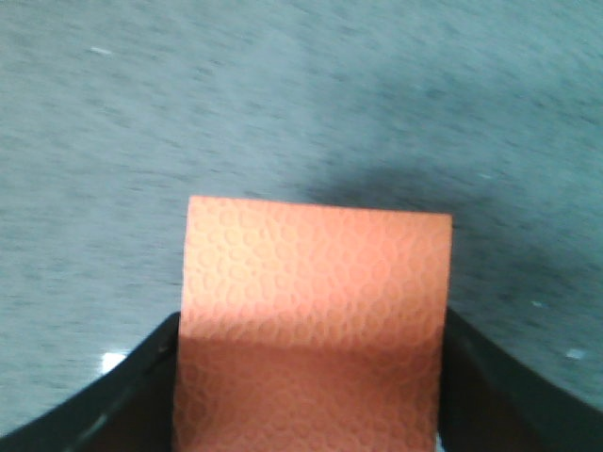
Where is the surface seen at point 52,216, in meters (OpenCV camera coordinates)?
(-0.117, 0.000, 0.222)

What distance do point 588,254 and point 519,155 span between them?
0.175ft

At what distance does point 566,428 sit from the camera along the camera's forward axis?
6.4 centimetres

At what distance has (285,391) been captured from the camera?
8.9 cm

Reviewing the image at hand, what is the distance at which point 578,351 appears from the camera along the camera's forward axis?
20.5cm

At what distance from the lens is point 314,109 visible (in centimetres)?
22.0

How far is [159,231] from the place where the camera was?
0.713 ft

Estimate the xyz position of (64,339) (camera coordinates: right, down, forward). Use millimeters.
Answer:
(-108, 57, 215)

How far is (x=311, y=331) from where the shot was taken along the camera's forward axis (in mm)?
92

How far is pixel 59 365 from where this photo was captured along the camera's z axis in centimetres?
21.4

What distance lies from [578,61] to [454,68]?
0.06 m

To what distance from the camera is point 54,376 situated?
21.3cm

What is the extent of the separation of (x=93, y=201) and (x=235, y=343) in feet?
0.51

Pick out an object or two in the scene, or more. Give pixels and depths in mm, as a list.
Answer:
- orange cube (317,310): 93 mm

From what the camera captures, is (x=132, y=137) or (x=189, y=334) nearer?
(x=189, y=334)

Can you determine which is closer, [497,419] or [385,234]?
[497,419]

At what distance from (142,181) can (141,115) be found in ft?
0.10
